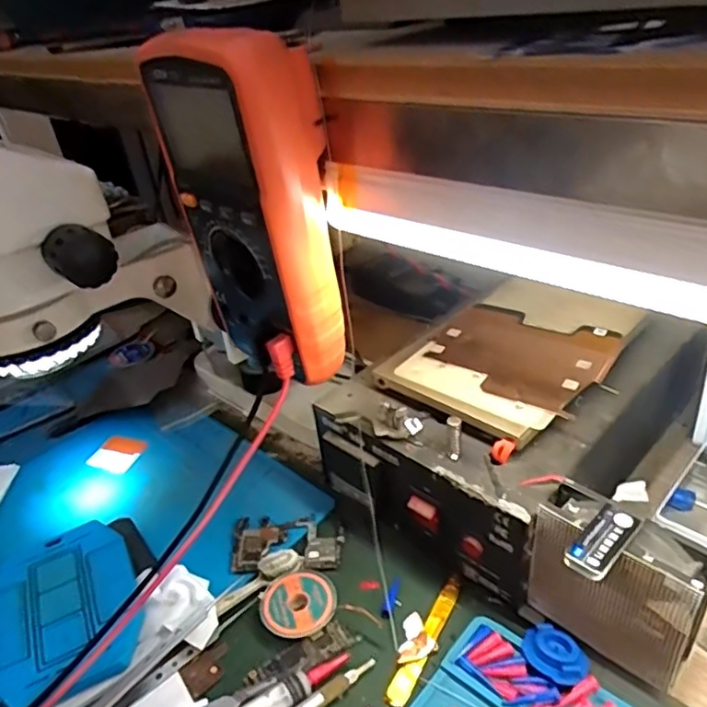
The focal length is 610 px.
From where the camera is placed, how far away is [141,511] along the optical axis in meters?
0.462

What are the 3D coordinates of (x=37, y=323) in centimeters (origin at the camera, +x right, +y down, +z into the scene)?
(-18.7, -1.8, 36.1)

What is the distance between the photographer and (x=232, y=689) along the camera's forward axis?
0.341 meters

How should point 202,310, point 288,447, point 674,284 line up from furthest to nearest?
point 288,447 > point 202,310 > point 674,284

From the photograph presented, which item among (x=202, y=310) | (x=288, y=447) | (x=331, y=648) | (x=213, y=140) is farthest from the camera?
(x=288, y=447)

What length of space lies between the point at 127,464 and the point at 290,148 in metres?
0.352

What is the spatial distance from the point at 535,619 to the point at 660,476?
0.162 meters

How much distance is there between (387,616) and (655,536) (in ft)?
0.526

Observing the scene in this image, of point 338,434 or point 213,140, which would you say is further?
point 338,434

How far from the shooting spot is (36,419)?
591 millimetres

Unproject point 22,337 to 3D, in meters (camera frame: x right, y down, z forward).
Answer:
(-0.201, -0.010, 0.370)

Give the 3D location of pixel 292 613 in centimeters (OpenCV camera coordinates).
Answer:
(-3.7, 15.7, 36.7)

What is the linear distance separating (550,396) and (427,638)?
15.8cm

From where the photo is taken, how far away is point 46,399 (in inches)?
24.54

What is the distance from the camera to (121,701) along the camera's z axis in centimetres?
33.4

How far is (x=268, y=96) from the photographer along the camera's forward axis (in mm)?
252

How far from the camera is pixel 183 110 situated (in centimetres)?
29.0

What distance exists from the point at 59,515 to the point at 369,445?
26.2 cm

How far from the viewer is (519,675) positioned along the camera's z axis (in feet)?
1.061

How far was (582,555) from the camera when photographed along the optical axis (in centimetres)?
28.1

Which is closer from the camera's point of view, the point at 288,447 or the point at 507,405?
the point at 507,405

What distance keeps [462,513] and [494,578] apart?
4.4 centimetres
